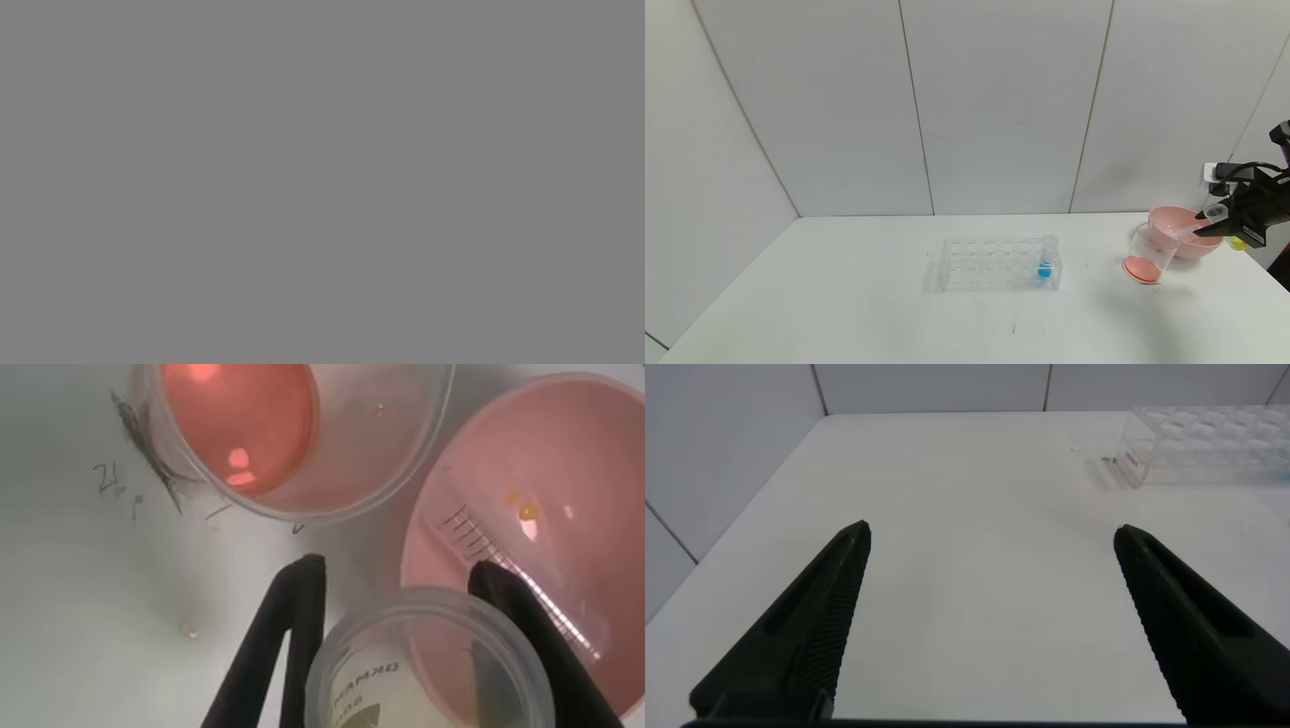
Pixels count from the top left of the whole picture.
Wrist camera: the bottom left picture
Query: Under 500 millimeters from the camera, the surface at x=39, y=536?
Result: yes
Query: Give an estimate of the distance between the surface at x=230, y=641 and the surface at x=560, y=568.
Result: 166 millimeters
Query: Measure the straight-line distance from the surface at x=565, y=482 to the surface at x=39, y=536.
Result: 230 millimeters
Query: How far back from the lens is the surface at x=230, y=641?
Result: 260 millimeters
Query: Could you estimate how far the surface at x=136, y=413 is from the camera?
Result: 240 millimeters
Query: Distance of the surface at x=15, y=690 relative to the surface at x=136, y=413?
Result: 118 millimeters
